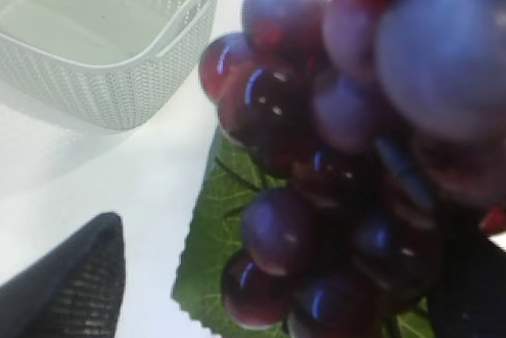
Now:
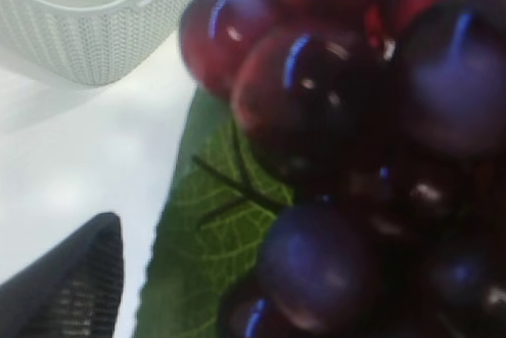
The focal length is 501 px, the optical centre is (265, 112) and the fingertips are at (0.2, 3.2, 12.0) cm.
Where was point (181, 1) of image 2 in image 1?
[195, 46]
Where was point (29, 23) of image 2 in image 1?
[63, 81]
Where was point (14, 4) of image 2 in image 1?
[49, 67]
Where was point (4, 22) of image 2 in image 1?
[41, 82]
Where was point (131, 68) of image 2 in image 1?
[154, 111]
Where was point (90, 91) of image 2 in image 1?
[120, 135]
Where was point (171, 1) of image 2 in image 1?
[185, 48]
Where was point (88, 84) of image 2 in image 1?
[118, 129]
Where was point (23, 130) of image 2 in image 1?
[62, 172]
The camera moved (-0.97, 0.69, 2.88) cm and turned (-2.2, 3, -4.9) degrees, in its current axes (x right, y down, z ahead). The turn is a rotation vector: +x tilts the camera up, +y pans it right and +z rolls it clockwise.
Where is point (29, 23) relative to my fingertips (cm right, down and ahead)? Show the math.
Match in image 1: (63, 81)
Lens distortion: small
With the camera's turn undone = (63, 81) rotated by (2.2, -3, 4.9) degrees = (35, 42)
Shift in y = 42 - 23 = 19 px
Pixels from centre = 42 - 112 = -70 px
Depth = (focal length * move down - pixels from centre * move ahead) / shift = (501 * 0.69 - (-70) * 2.88) / 19 = (345.69 - (-201.6)) / 19 = 547.29 / 19 = 28.8 cm
Right of the camera ≈ -13.4 cm
Down from the camera ≈ -5.1 cm
From the fingertips = (right, down, depth) - fingertips = (-13.4, -5.1, 28.8) - (0.2, 3.2, 12.0) = (-13.6, -8.3, 16.8) cm
Is that point where the fingertips would close? no
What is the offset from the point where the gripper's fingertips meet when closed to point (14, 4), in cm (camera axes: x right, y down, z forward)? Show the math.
Match in image 1: (49, 67)
Lens distortion: small
With the camera's turn undone = (49, 67) rotated by (2.2, -3, 4.9) degrees = (22, 26)
Shift in y = 26 - 4 = 22 px
Pixels from centre = 26 - 112 = -86 px
Depth = (focal length * move down - pixels from centre * move ahead) / shift = (501 * 0.69 - (-86) * 2.88) / 22 = (345.69 - (-247.68)) / 22 = 593.37 / 22 = 27.0 cm
Right of the camera ≈ -13.3 cm
Down from the camera ≈ -5.7 cm
From the fingertips = (right, down, depth) - fingertips = (-13.3, -5.7, 27.0) - (0.2, 3.2, 12.0) = (-13.5, -8.9, 15.0) cm
Is that point where the fingertips would close? no
